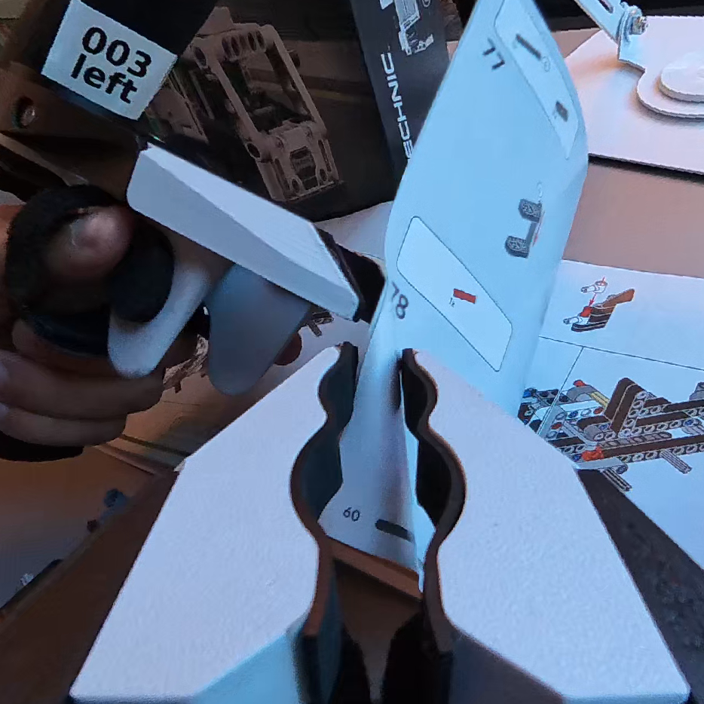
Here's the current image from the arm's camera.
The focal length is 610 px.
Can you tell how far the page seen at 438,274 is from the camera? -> Around 15.8 centimeters.
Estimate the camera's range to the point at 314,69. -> Around 30.5 centimeters.
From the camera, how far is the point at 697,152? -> Around 32.0 centimeters.
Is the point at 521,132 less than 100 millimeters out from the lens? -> No.
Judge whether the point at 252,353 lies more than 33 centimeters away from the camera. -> No.
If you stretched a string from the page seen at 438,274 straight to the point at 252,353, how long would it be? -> Around 6.9 centimeters.
